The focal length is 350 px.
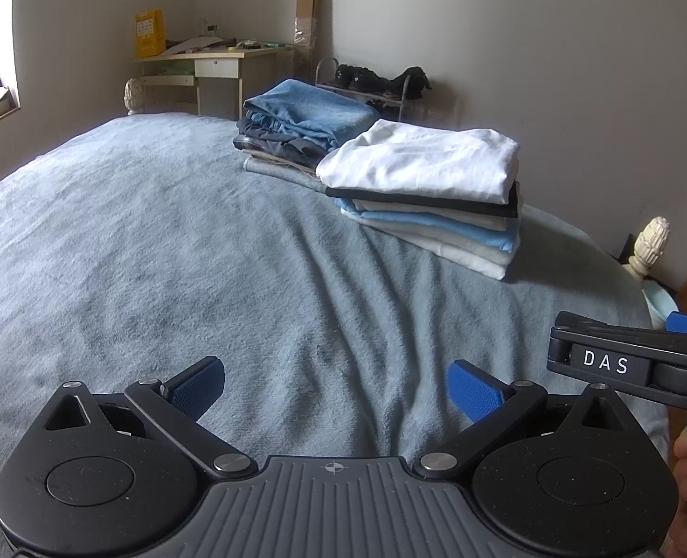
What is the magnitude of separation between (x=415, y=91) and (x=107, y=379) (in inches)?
57.81

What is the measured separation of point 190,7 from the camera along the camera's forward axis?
1.447 meters

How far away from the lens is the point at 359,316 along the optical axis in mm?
405

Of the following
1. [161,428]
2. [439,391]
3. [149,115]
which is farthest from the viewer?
[149,115]

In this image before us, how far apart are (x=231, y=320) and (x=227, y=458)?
34.0 cm

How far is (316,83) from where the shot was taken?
144.2cm

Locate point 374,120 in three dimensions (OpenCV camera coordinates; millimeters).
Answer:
(62, -308, 623)

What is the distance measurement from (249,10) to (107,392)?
1937 millimetres

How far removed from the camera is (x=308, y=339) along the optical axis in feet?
1.217

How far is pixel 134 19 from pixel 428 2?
4.945 feet

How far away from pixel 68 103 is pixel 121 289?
1578 mm

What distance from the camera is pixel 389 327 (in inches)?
15.59

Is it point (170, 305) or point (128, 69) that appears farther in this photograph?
point (128, 69)

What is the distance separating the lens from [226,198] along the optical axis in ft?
1.869

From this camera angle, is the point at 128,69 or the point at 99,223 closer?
the point at 99,223

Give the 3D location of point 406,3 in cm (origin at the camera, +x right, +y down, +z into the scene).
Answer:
(29.1, -123.7, 117.8)

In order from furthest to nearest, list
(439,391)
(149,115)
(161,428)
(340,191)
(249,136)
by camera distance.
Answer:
(149,115), (249,136), (340,191), (439,391), (161,428)

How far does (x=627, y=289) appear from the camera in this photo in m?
0.499

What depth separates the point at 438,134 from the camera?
0.506 m

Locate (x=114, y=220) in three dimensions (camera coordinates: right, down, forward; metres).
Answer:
(-0.401, -0.102, 0.505)

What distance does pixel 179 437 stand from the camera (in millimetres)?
66

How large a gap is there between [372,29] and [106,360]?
1650 millimetres

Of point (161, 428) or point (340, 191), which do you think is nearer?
point (161, 428)
